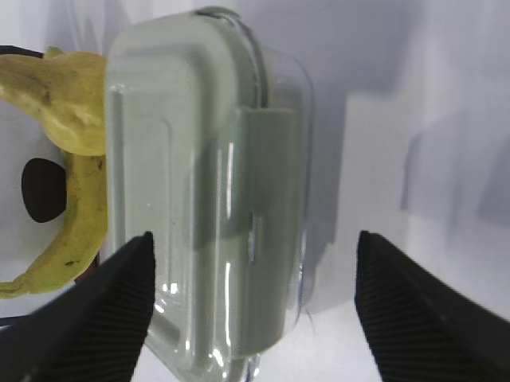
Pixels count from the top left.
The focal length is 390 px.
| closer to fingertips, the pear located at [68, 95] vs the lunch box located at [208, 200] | the lunch box |
